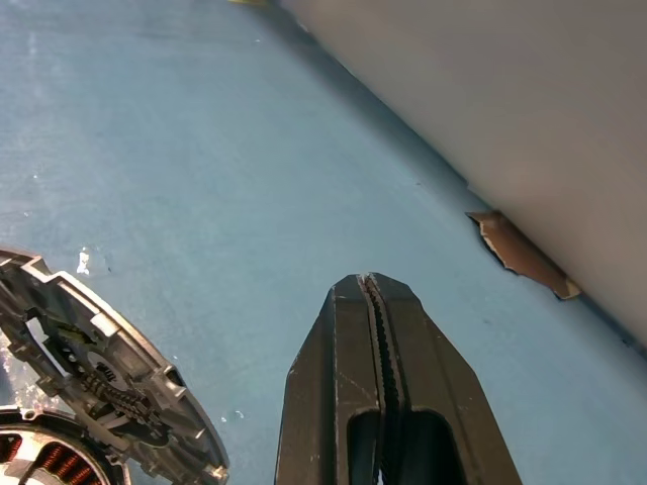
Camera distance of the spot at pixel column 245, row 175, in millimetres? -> It's roughly 344 mm from the lens.
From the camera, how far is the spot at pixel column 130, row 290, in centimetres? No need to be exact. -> Depth: 24 cm.
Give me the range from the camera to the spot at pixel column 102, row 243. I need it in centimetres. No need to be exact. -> Roughly 25 cm.
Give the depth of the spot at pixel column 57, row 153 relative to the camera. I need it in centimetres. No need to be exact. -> Somewhere near 28 cm.
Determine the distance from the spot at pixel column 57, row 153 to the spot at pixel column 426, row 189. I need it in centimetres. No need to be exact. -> Close to 34 cm.
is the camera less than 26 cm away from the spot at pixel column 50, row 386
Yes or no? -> Yes.
